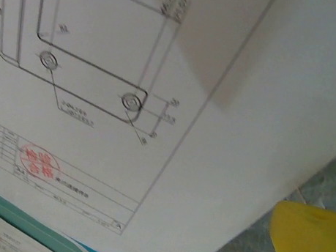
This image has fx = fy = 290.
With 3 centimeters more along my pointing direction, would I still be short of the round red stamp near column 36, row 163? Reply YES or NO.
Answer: YES
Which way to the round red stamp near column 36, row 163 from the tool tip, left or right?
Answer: left
